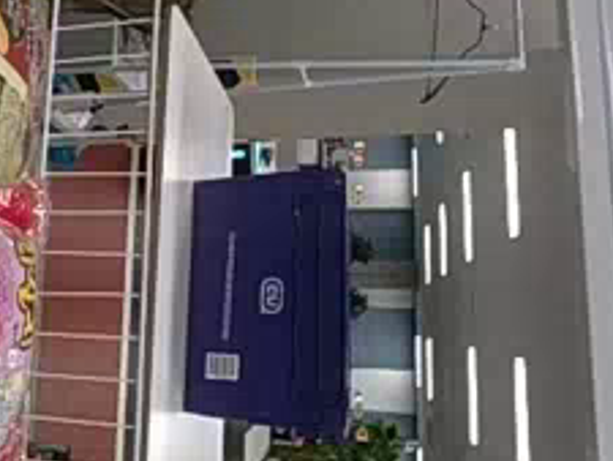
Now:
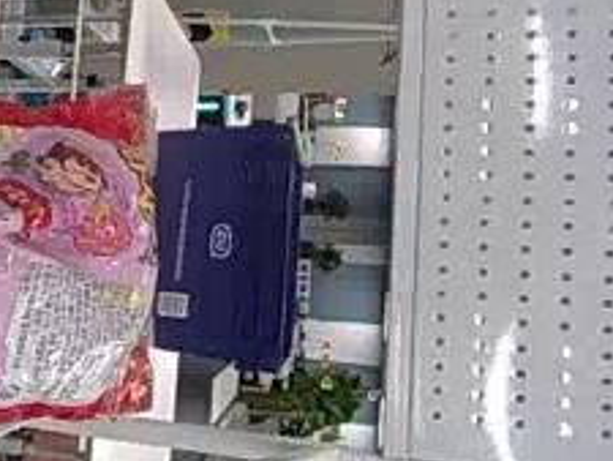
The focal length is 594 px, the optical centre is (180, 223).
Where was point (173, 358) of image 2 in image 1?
[217, 424]
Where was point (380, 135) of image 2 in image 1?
[397, 177]
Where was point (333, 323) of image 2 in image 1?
[364, 370]
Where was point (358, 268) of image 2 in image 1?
[384, 312]
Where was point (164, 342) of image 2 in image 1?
[206, 407]
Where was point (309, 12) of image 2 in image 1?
[339, 53]
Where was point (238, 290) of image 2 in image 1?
[294, 349]
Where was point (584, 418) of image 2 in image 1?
out of view
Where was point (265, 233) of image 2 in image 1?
[320, 285]
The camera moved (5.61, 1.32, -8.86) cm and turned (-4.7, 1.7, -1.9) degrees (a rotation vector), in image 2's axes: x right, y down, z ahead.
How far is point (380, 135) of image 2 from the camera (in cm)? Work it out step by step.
Same point in image 1: (397, 177)
Lens distortion: small
With the camera's turn undone = (397, 177) rotated by (4.7, -1.7, 1.9) degrees = (381, 135)
Shift in x = 381 - 380 = 1 px, too small to triangulate
Depth: about 961.4 cm
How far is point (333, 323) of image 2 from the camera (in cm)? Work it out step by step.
Same point in image 1: (364, 370)
Lens distortion: small
With the camera's turn undone = (364, 370) rotated by (4.7, -1.7, 1.9) degrees = (338, 324)
Shift in x = 338 - 333 = 5 px, too small to triangulate
Depth: about 951.2 cm
